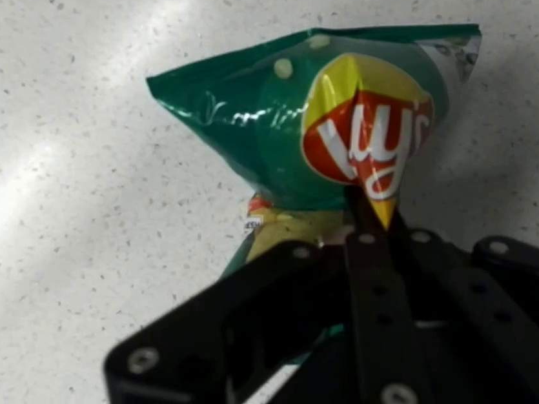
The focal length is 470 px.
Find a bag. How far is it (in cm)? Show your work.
Position in the image: (257, 126)
Opposite edges: (313, 29), (318, 211)
Size in pixels = √((318 - 313)² + (211 - 29)²) = 182 px
Physical size ≈ 5.8 cm
Distance = focal length · physical size / size in pixels = 470 · 5.8 / 182 = 15.0 cm
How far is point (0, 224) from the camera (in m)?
0.238
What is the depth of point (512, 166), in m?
0.221
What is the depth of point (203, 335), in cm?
9.3
